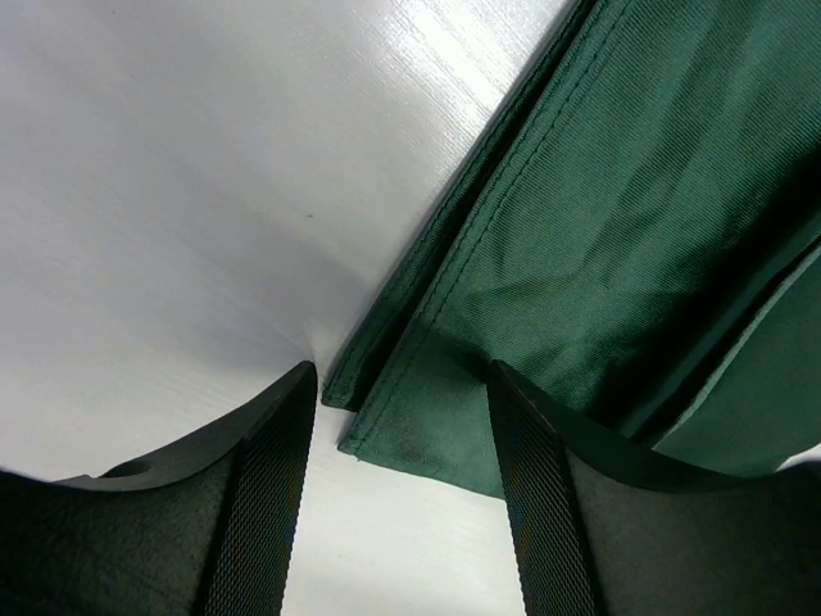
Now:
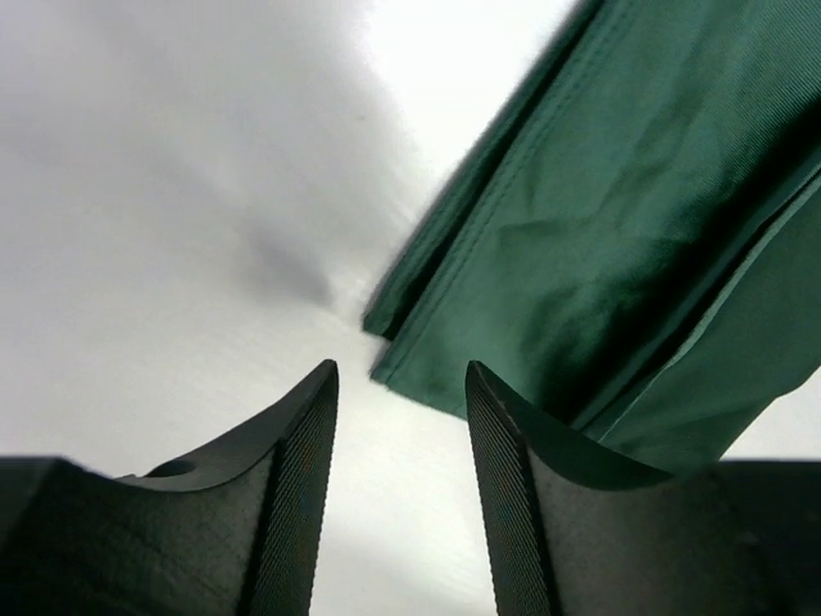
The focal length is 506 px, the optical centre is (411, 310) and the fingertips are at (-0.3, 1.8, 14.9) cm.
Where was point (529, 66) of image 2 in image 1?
[486, 120]
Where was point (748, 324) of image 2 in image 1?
[763, 374]
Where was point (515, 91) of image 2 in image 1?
[471, 149]
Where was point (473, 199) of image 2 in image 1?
[434, 266]
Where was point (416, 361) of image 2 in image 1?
[386, 431]
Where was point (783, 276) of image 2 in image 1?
[802, 322]
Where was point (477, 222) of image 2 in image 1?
[440, 291]
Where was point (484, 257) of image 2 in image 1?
[452, 324]
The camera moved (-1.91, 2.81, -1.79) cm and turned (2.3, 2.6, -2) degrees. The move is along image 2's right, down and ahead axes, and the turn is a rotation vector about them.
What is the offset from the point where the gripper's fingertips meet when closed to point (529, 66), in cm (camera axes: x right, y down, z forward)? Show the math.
Same point in image 1: (486, 120)
Lens distortion: small
Without the rotation = (486, 120) rotated by (-2.3, -2.6, 2) degrees = (468, 146)
Disparity in y = 146 - 66 = 80 px
Pixels from centre = 146 - 310 = -164 px
Depth = (focal length · move down - pixels from centre · move ahead) / disparity = (506 · 2.81 - (-164) · (-1.79)) / 80 = (1421.86 - 293.56) / 80 = 1128.3 / 80 = 14.1 cm
Right of the camera = (x - centre x) · depth / focal length = (529 - 411) · 14.1 / 506 = 3.3 cm
Down from the camera = (y - centre y) · depth / focal length = (66 - 310) · 14.1 / 506 = -6.8 cm
From the fingertips = (right, down, depth) - fingertips = (3.3, -6.8, 14.1) - (-0.3, 1.8, 14.9) = (3.6, -8.6, -0.8) cm
Would the fingertips close on that exact spot? no
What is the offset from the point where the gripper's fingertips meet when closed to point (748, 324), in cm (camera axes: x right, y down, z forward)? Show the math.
Same point in image 1: (763, 374)
Lens distortion: small
Without the rotation = (763, 374) rotated by (-2.3, -2.6, 2) degrees = (729, 404)
Disparity in y = 404 - 324 = 80 px
Pixels from centre = 404 - 310 = 94 px
Depth = (focal length · move down - pixels from centre · move ahead) / disparity = (506 · 2.81 - 94 · (-1.79)) / 80 = (1421.86 - (-168.26)) / 80 = 1590.12 / 80 = 19.9 cm
Right of the camera ≈ 13.4 cm
Down from the camera ≈ 0.5 cm
From the fingertips = (right, down, depth) - fingertips = (13.4, 0.5, 19.9) - (-0.3, 1.8, 14.9) = (13.7, -1.3, 5.0) cm
Would the fingertips close on that exact spot? no
